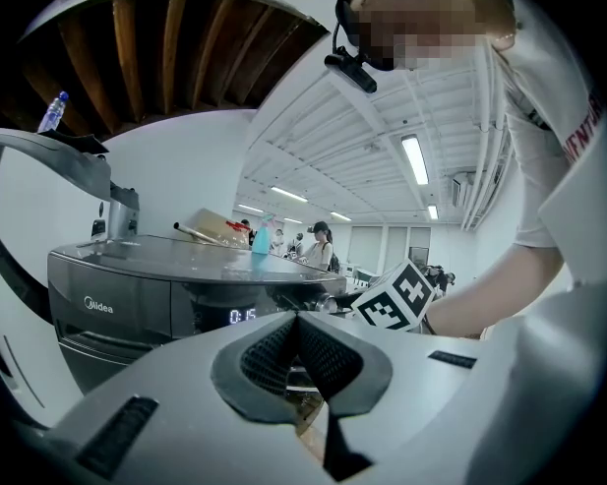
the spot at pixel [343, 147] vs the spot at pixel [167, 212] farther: The spot at pixel [343, 147]
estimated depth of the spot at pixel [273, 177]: 3.61 m
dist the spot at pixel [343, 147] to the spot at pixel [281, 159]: 1.19 m
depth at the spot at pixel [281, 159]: 2.62 m
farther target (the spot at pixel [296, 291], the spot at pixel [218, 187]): The spot at pixel [218, 187]
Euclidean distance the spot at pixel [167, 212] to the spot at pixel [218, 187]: 0.61 m
